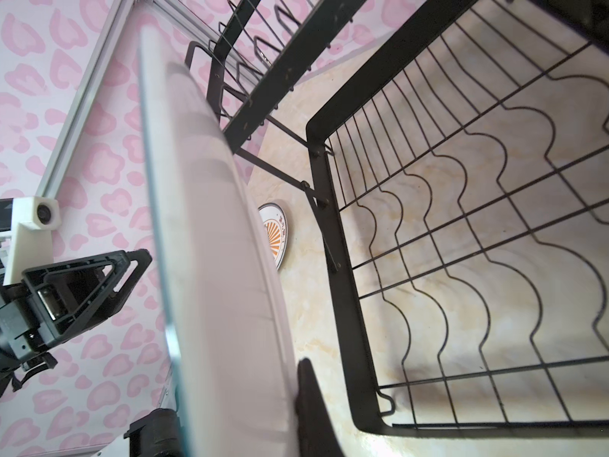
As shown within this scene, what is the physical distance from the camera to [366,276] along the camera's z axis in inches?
13.94

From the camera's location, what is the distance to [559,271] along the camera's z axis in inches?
9.13

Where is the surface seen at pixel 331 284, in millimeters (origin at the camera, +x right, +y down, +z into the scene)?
(29, 60, 299)

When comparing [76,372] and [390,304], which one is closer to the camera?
[390,304]

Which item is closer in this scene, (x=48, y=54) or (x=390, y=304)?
(x=390, y=304)

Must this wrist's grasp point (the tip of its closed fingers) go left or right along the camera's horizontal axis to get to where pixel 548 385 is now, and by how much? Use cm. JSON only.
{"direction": "right", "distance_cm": 19.7}

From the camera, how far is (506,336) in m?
0.242

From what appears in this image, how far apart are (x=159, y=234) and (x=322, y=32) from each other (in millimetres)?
151

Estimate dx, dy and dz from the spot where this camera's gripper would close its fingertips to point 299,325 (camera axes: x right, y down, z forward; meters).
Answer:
(0.000, 0.095, 0.320)

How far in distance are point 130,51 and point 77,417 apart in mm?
829

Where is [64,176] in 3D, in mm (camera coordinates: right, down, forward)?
(-499, -102, 482)

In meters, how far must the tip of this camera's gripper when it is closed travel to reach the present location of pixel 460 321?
0.239

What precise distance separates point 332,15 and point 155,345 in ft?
2.616

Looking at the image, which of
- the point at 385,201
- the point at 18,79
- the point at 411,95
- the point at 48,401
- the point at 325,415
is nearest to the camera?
the point at 325,415

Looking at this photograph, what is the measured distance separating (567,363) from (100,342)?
2.671 ft

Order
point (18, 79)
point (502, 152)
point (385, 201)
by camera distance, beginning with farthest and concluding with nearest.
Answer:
point (18, 79) → point (385, 201) → point (502, 152)

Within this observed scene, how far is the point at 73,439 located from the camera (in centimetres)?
57.2

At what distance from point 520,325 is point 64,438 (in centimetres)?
92.2

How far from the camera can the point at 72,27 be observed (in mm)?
481

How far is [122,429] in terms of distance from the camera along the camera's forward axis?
642 mm

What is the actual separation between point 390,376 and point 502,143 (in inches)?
10.13

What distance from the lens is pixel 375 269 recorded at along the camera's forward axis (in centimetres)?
33.0

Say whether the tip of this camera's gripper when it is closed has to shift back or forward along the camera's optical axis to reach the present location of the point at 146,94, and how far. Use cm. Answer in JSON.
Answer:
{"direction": "back", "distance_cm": 3.9}

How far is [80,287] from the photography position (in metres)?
0.234

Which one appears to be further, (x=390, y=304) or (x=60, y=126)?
(x=60, y=126)

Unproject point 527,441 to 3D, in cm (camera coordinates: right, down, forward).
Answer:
(17.3, 15.6, 21.8)

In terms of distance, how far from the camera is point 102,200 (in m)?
0.554
